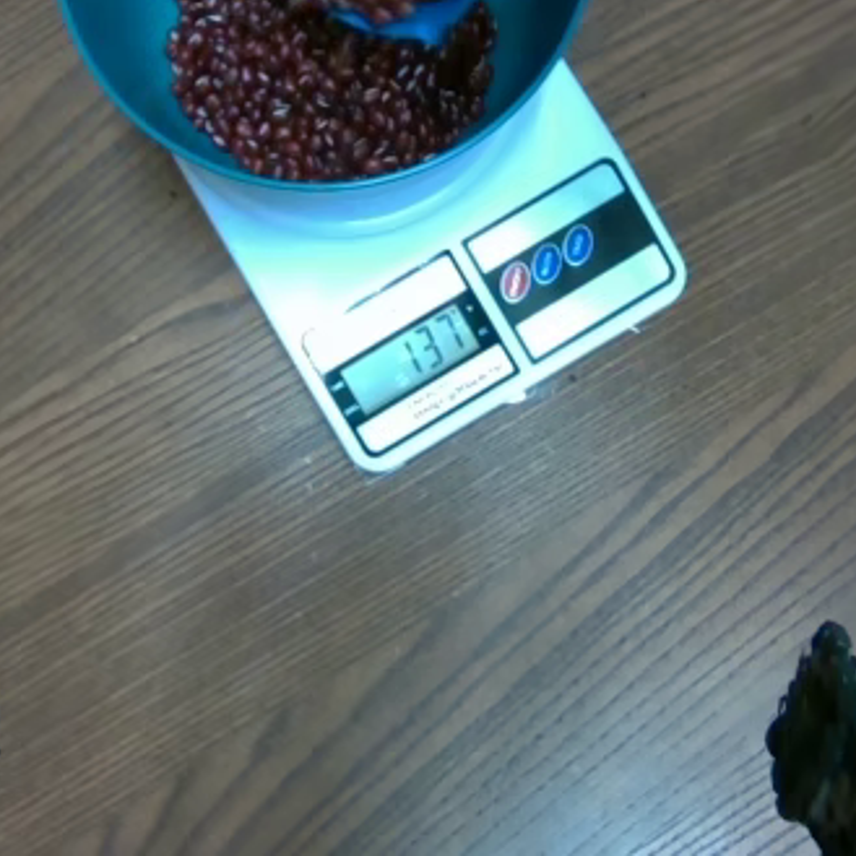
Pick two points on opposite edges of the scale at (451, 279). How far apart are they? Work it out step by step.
Actual size ≈ 15.2 cm
Opposite edges: (275, 323), (610, 134)
Apparent size = √((610 - 275)² + (323 - 134)²) = 385 px
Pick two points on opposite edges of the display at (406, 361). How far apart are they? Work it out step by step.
Actual size ≈ 5.1 cm
Opposite edges: (355, 393), (466, 326)
Apparent size = √((466 - 355)² + (393 - 326)²) = 130 px
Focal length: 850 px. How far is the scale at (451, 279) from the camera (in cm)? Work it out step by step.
Depth = focal length × actual size / apparent size = 850 × 15.2 / 385 = 33.6 cm
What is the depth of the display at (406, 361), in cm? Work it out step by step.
Depth = focal length × actual size / apparent size = 850 × 5.1 / 130 = 33.3 cm
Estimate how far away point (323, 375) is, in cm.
33.0
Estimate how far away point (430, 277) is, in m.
0.33
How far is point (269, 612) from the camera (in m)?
0.34
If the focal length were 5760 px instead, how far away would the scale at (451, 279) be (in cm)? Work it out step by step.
Depth = focal length × actual size / apparent size = 5760 × 15.2 / 385 = 227.4 cm
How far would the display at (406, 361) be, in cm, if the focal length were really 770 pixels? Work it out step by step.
Depth = focal length × actual size / apparent size = 770 × 5.1 / 130 = 30.2 cm
